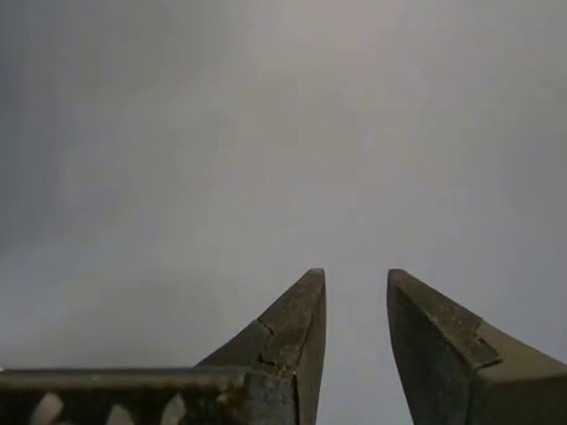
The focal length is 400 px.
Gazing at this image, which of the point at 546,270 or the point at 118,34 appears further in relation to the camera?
the point at 118,34

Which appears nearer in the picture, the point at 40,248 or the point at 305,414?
the point at 305,414

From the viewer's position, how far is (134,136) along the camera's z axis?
0.28 m

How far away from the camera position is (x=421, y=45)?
32.2 centimetres

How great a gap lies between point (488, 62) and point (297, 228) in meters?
0.22

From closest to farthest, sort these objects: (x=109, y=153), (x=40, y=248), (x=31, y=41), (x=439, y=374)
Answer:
(x=439, y=374) < (x=40, y=248) < (x=109, y=153) < (x=31, y=41)

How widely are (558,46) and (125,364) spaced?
0.42m

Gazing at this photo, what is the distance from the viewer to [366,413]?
22.9 centimetres

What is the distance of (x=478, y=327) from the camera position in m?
0.07

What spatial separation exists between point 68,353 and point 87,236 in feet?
0.23

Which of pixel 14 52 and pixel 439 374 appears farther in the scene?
pixel 14 52

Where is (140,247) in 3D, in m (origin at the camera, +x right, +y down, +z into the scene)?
(-0.087, 0.022, 0.257)

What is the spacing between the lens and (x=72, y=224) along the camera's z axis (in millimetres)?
260

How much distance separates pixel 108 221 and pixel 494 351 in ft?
0.81

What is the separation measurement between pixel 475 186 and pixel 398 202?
61 millimetres

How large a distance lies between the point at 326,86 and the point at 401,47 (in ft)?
0.25

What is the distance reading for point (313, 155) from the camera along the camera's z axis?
0.930 feet

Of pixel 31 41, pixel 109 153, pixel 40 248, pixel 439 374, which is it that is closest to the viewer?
pixel 439 374

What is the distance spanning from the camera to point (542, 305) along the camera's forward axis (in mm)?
253

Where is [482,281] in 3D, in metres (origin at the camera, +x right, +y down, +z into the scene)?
(0.134, 0.047, 0.258)

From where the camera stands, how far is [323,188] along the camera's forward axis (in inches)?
10.84

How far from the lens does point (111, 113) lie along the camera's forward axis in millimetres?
288

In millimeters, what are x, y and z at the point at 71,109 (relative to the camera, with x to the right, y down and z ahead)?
(-143, -70, 287)
